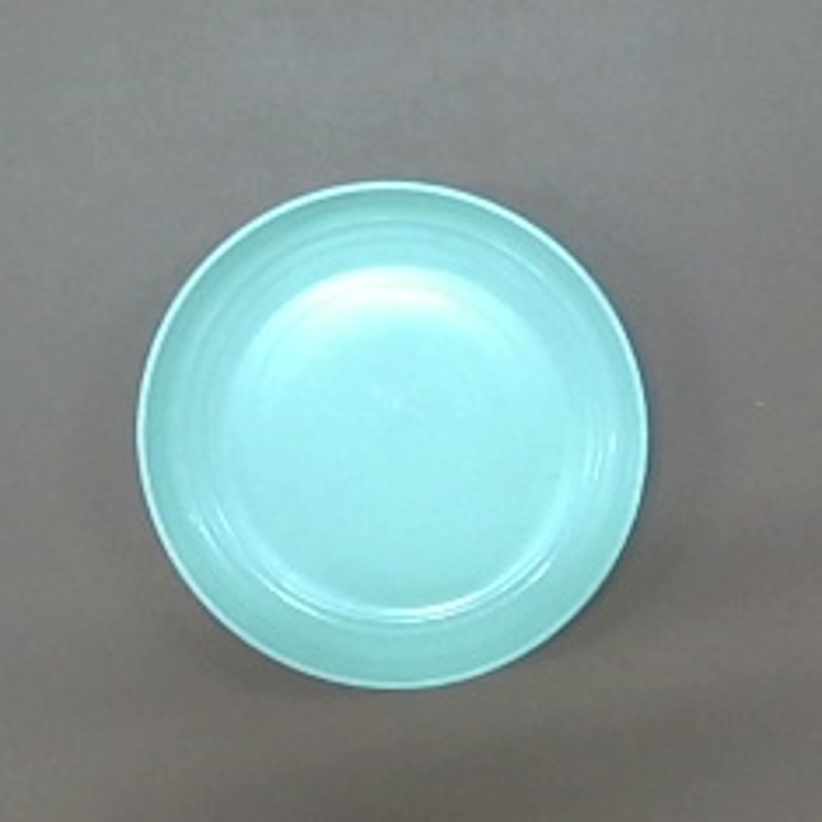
How wide is the green plate from the gripper's point of view, in m?
0.195
What is the distance between the camera and the green plate, in m?
0.542
